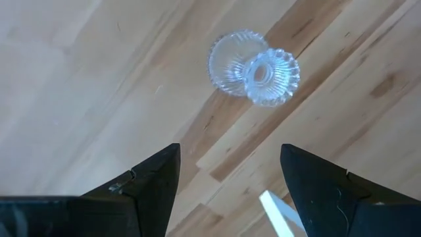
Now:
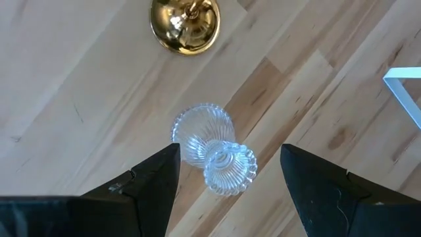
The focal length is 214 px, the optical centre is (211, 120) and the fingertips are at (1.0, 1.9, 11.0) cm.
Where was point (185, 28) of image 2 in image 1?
out of view
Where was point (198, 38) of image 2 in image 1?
out of view
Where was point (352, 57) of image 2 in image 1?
out of view
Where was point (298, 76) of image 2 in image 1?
[349, 7]
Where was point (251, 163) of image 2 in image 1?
[293, 74]
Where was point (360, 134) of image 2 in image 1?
[412, 84]
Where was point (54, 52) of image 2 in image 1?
out of view
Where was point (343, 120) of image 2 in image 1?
[393, 65]
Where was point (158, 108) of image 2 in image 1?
[195, 33]
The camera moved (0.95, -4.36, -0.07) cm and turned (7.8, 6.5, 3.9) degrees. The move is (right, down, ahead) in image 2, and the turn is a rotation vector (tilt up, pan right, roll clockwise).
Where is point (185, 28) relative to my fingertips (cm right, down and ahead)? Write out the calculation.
In image 1: out of view, so can't triangulate
Estimated depth ≈ 19.6 cm
Right of the camera = (x - centre x) * depth / focal length = (185 - 211) * 19.6 / 214 = -2.4 cm
Down from the camera = (y - centre y) * depth / focal length = (28 - 120) * 19.6 / 214 = -8.4 cm
Offset = (right, down, depth) - fingertips = (-2.4, -8.4, 19.6) - (1.0, 1.9, 11.0) = (-3.4, -10.3, 8.6) cm
Would the fingertips close on that exact spot? no
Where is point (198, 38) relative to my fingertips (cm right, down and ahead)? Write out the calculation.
In image 1: out of view, so can't triangulate
Estimated depth ≈ 20.3 cm
Right of the camera = (x - centre x) * depth / focal length = (198 - 211) * 20.3 / 214 = -1.2 cm
Down from the camera = (y - centre y) * depth / focal length = (38 - 120) * 20.3 / 214 = -7.8 cm
Offset = (right, down, depth) - fingertips = (-1.2, -7.8, 20.3) - (1.0, 1.9, 11.0) = (-2.2, -9.7, 9.3) cm
Would the fingertips close on that exact spot? no
